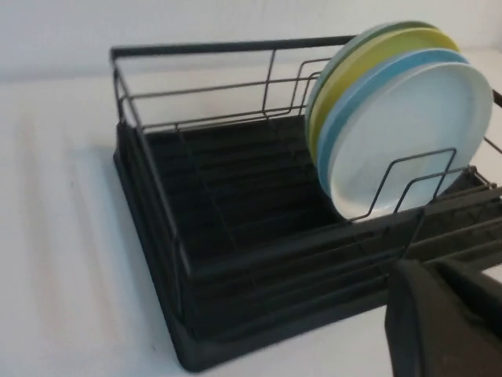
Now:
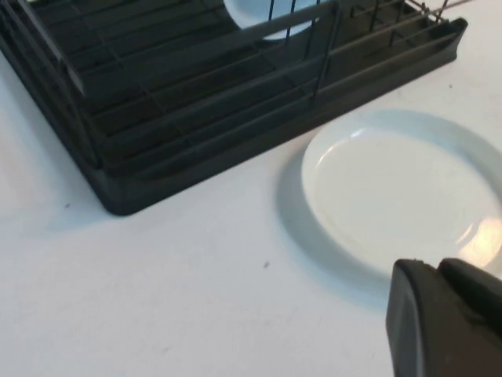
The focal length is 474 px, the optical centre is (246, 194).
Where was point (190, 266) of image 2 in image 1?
out of view
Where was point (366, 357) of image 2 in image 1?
out of view
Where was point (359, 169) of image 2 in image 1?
hidden
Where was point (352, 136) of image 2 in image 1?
hidden
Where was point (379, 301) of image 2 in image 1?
out of view
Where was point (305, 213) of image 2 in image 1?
out of view
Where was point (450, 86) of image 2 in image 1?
out of view
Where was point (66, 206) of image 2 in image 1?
[145, 352]
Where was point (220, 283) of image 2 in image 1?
out of view
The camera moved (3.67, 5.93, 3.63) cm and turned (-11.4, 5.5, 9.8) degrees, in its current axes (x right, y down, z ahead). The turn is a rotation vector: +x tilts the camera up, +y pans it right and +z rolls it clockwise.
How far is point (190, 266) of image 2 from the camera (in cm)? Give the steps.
Match in image 1: out of view, so can't triangulate
Depth by eye ≈ 35.9 cm
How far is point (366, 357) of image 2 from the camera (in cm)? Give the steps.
Match in image 1: out of view, so can't triangulate
Depth by eye ≈ 31.4 cm
